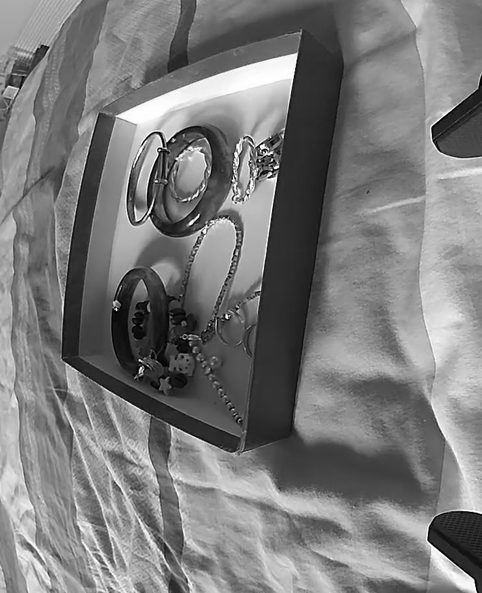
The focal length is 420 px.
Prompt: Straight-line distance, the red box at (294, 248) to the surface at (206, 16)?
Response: Roughly 225 millimetres

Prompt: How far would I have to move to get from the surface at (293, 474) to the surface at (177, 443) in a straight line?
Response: Roughly 97 millimetres

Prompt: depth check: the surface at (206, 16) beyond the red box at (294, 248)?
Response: Yes

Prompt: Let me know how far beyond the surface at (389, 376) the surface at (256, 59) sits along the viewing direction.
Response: Roughly 42 millimetres

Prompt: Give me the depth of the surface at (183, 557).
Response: Roughly 252 millimetres

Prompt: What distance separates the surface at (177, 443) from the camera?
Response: Roughly 254 millimetres

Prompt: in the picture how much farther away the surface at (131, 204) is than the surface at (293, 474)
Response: Roughly 128 millimetres

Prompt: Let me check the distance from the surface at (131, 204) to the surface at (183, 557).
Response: Roughly 262 millimetres

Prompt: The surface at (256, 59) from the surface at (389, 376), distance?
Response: Roughly 182 millimetres

